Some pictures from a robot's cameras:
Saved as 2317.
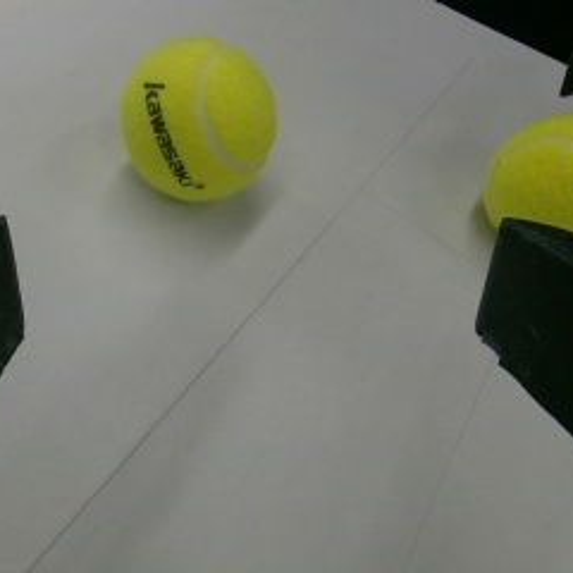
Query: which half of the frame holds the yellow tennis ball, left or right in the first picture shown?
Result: left
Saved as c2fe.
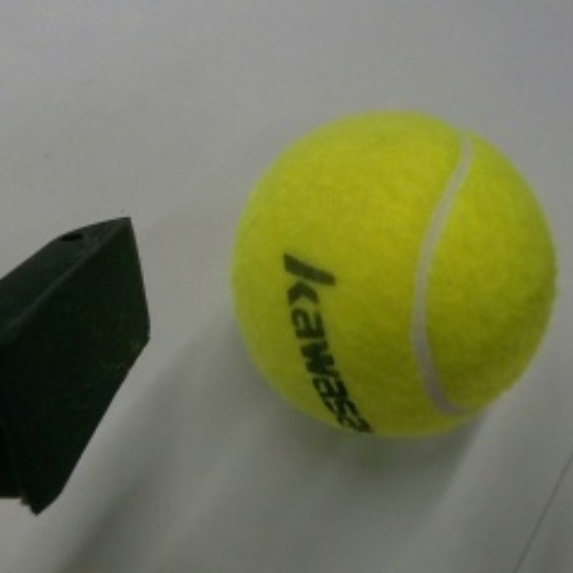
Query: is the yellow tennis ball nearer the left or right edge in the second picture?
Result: right
